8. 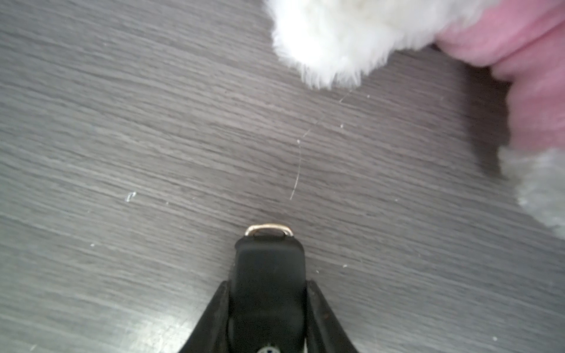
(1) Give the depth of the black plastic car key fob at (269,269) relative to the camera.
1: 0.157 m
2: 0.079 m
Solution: 2
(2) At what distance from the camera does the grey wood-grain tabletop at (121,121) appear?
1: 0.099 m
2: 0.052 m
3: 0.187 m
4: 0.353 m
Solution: 1
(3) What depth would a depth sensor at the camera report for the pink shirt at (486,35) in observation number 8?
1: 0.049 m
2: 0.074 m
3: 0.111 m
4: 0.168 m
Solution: 2
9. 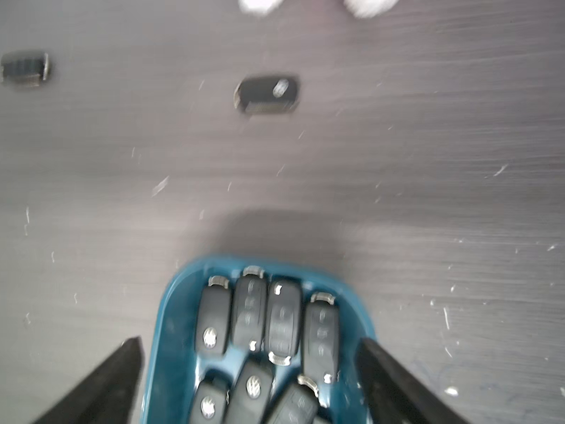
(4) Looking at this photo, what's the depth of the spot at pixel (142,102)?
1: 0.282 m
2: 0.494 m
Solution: 1
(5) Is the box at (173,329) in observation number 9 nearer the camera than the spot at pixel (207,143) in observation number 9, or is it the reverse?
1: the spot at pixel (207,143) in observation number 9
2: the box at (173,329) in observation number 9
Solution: 2
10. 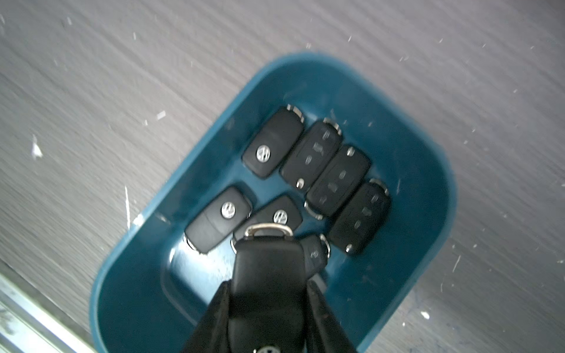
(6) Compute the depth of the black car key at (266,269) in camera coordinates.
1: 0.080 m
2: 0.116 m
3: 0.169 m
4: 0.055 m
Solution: 1
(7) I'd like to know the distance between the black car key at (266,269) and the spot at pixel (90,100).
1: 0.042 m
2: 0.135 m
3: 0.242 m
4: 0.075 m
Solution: 3
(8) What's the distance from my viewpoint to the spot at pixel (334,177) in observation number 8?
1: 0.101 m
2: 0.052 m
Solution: 1
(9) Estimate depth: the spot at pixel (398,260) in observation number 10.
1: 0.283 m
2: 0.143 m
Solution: 2
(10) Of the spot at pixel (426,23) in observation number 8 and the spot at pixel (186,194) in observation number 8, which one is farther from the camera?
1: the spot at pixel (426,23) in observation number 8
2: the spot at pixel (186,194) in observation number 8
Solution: 2
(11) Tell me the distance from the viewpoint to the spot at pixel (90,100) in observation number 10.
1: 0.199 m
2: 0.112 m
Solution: 1
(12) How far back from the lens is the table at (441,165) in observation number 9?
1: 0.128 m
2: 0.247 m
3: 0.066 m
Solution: 2
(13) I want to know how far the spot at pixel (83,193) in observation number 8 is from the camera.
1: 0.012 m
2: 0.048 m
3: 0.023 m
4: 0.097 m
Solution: 4
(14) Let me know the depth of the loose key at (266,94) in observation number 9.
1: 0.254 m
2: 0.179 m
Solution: 1
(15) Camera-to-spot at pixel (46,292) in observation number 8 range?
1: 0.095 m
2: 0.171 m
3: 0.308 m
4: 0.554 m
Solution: 1
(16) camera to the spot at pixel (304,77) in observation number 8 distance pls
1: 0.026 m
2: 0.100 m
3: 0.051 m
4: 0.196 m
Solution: 2
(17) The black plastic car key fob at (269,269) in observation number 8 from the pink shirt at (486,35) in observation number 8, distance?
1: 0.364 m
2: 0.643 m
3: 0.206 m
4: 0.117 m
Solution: 4
